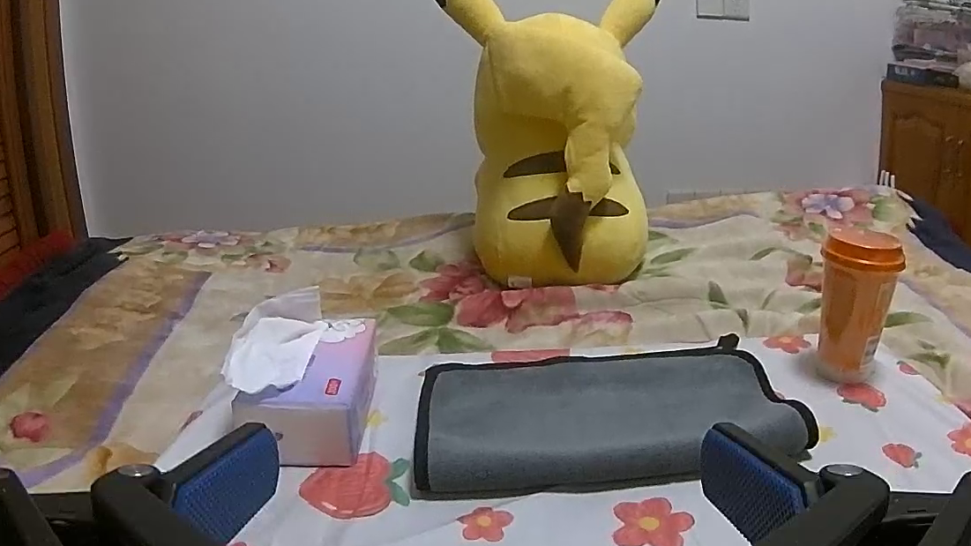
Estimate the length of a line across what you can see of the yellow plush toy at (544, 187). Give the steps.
Actual size ~ 34.7 cm
Edge pixels: (544, 284), (545, 13)
Size in pixels = sqrt((545 - 544)**2 + (284 - 13)**2) = 271 px
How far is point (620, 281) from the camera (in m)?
0.86
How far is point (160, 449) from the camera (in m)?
0.49
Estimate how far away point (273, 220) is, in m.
1.81
